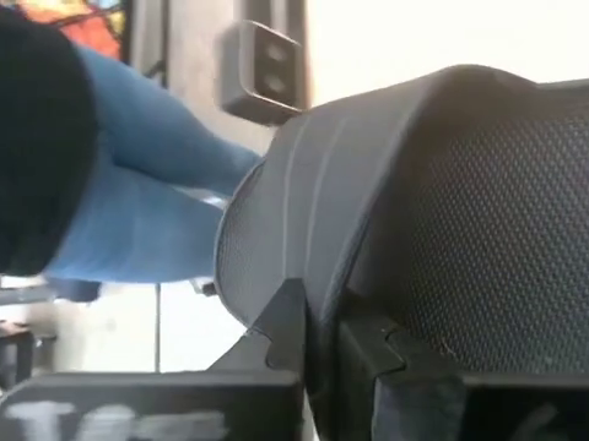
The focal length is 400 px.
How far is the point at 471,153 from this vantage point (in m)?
0.127

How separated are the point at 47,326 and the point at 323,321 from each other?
127.43 inches

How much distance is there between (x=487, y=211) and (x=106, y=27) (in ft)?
7.254

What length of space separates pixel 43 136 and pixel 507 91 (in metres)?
0.548

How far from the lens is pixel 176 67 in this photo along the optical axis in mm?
1846

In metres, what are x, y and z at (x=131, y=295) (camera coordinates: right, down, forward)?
(-0.838, 0.388, 2.000)

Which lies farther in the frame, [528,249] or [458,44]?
[458,44]

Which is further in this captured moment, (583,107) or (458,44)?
(458,44)

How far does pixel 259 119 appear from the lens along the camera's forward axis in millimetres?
232

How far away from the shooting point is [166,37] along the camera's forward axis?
75.48 inches

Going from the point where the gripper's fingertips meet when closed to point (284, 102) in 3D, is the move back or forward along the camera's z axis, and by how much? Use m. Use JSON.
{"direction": "forward", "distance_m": 0.116}

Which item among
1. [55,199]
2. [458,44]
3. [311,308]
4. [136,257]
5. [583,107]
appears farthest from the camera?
[136,257]

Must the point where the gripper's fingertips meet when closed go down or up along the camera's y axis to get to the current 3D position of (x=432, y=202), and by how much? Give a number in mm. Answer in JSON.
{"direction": "up", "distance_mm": 25}

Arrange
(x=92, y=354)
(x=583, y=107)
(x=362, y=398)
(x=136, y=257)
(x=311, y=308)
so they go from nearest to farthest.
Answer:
(x=362, y=398) → (x=311, y=308) → (x=583, y=107) → (x=136, y=257) → (x=92, y=354)

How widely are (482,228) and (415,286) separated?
0.027m

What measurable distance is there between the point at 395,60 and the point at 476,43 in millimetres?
40

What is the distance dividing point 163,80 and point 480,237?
6.678 feet

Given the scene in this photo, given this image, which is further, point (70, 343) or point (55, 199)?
point (70, 343)

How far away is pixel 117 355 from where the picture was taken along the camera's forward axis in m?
2.055

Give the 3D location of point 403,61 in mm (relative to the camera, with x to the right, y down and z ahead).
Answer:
(56, -82, 208)

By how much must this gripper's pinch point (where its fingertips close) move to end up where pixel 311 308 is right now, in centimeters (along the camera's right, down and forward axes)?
(-0.1, 0.0, -2.1)

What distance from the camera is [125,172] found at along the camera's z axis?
641 mm

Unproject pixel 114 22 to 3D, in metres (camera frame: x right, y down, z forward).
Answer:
(-0.890, -0.981, 1.914)

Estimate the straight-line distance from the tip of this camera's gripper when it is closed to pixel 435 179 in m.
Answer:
0.054

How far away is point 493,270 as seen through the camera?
0.410ft

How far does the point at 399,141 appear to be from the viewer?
9.5 centimetres

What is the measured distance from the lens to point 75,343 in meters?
2.405
